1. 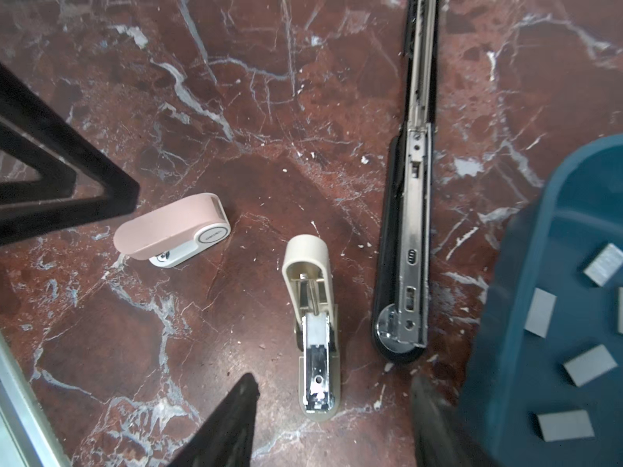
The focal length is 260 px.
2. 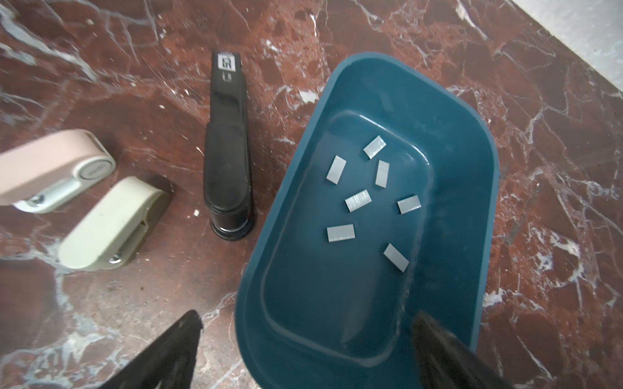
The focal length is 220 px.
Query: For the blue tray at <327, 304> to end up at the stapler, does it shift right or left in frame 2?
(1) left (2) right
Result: 1
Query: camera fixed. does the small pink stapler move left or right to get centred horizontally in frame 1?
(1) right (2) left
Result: 1
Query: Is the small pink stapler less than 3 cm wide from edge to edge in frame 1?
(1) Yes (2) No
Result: 2
